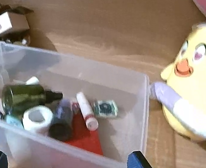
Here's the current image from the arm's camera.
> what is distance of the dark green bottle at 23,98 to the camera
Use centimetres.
From where the picture was taken, the dark green bottle at 23,98 is about 22.4 cm away.
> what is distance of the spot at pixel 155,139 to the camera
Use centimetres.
From where the picture was taken, the spot at pixel 155,139 is about 26.3 cm away.
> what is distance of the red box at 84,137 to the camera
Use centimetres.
From where the picture was taken, the red box at 84,137 is about 21.1 cm away.
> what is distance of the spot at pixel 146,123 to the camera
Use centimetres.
From where the picture was taken, the spot at pixel 146,123 is about 17.9 cm away.
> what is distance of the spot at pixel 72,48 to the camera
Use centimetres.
From where the picture was taken, the spot at pixel 72,48 is about 38.5 cm away.
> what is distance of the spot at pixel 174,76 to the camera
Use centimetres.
From where the picture was taken, the spot at pixel 174,76 is about 26.2 cm away.
